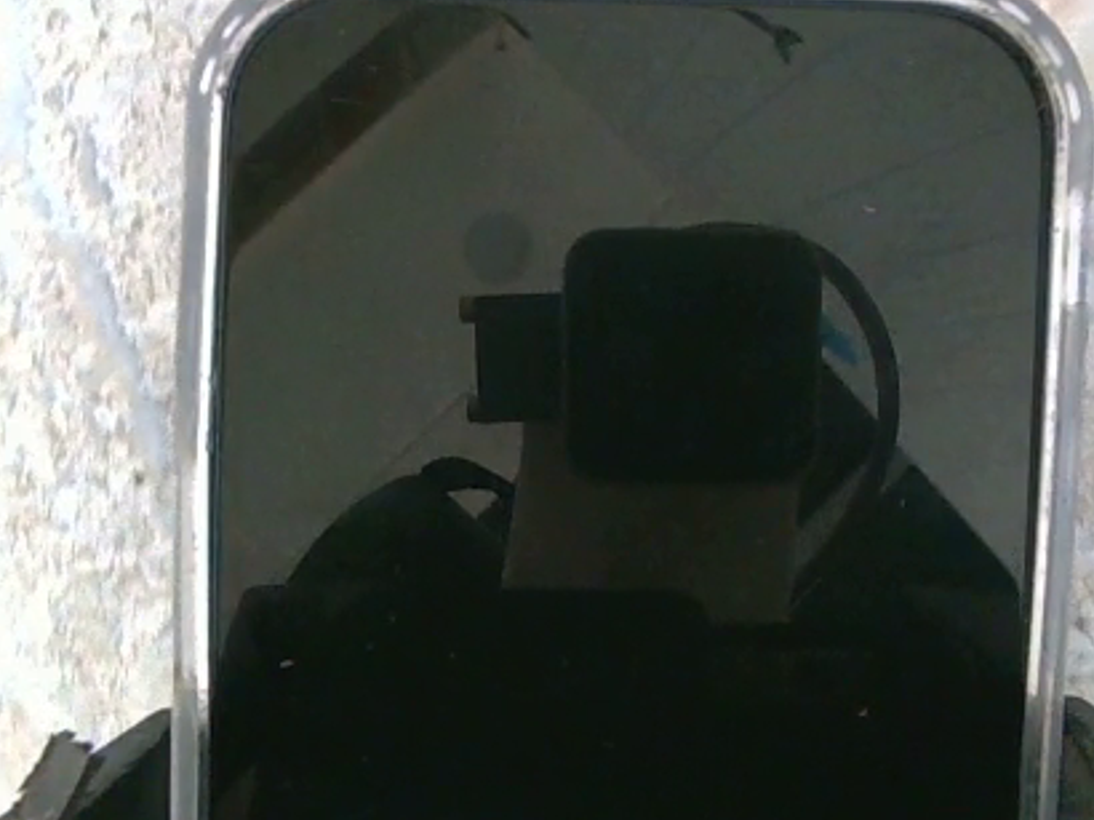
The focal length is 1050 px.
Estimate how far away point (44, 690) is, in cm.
12.6
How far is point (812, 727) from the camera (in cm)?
8.7
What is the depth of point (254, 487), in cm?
9.0
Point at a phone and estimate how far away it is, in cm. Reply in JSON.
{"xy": [628, 514], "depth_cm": 8.9}
